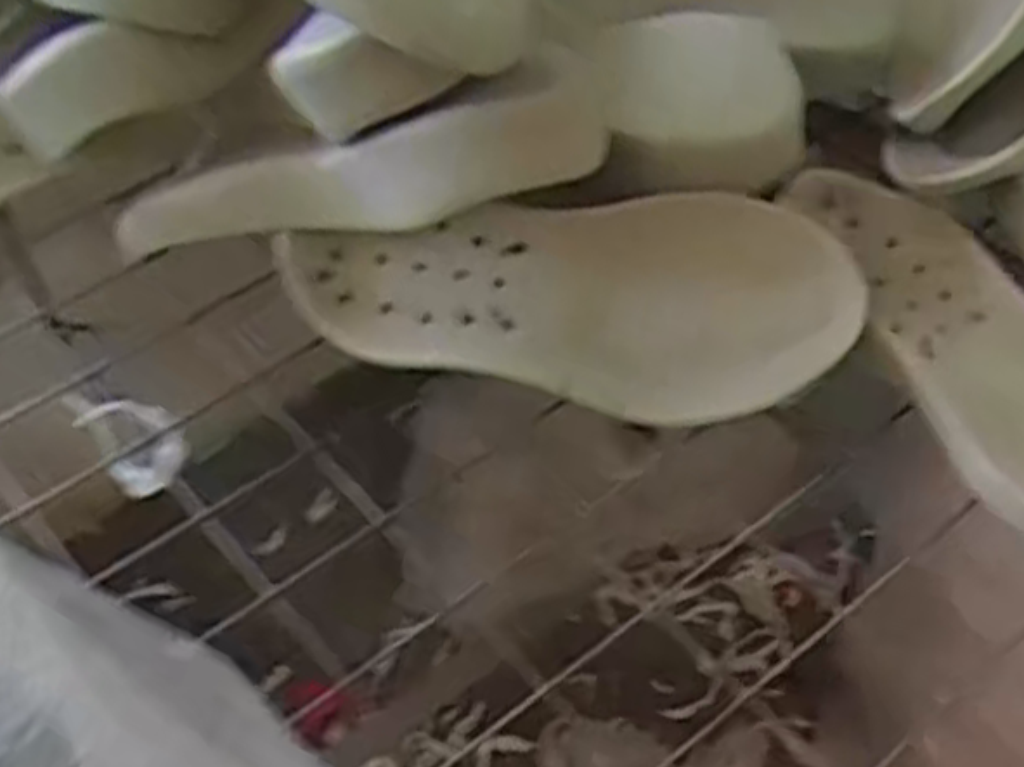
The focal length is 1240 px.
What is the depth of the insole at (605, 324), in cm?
67.8
